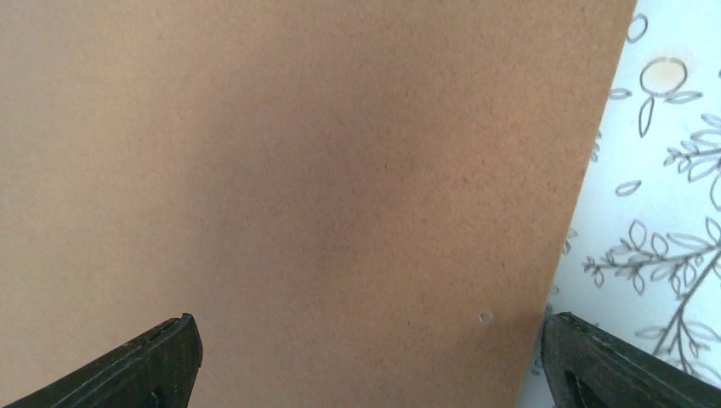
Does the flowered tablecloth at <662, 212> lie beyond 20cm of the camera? Nope
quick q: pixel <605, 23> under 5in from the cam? Yep
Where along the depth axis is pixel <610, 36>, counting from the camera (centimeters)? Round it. 9cm
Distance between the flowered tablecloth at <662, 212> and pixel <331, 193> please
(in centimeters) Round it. 9cm
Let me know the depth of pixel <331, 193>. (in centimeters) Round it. 13cm
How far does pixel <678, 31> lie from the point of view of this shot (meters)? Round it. 0.09m
